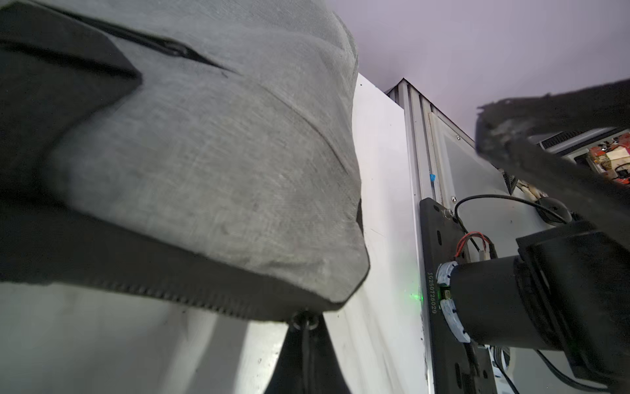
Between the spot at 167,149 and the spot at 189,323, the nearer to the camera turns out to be the spot at 167,149.
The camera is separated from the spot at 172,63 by 84 millimetres.
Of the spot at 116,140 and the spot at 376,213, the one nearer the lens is the spot at 116,140.
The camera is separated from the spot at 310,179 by 94 millimetres.
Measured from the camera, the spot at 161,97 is 72 millimetres away.
